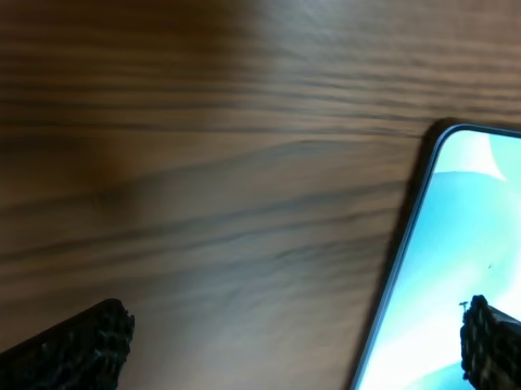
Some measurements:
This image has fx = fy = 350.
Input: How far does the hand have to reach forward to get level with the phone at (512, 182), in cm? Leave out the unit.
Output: 4.4
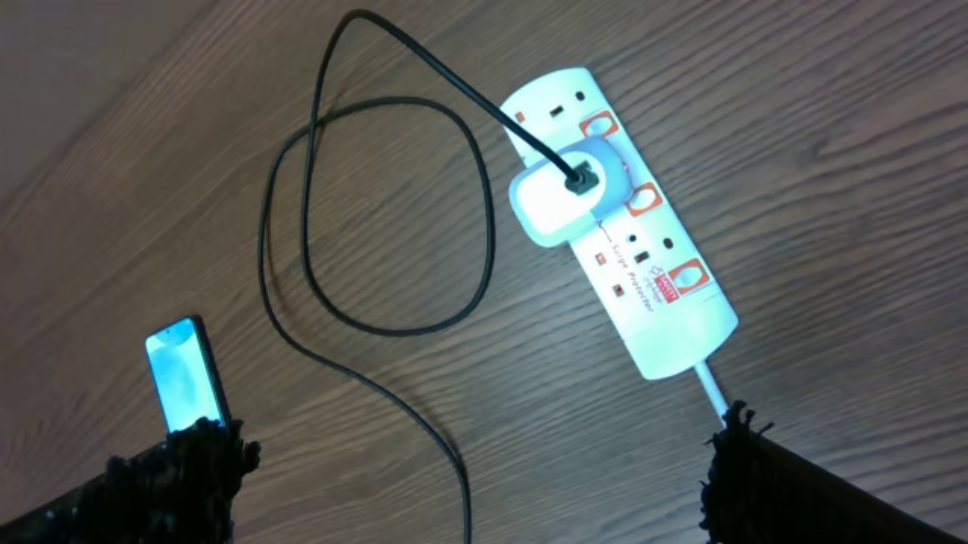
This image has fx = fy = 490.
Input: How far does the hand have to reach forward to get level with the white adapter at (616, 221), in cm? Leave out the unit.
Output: 21.9
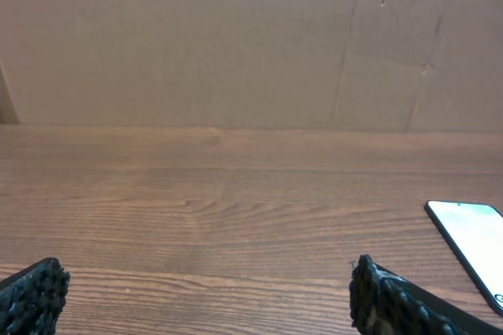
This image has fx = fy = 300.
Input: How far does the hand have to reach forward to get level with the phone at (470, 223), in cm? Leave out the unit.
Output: 21.0
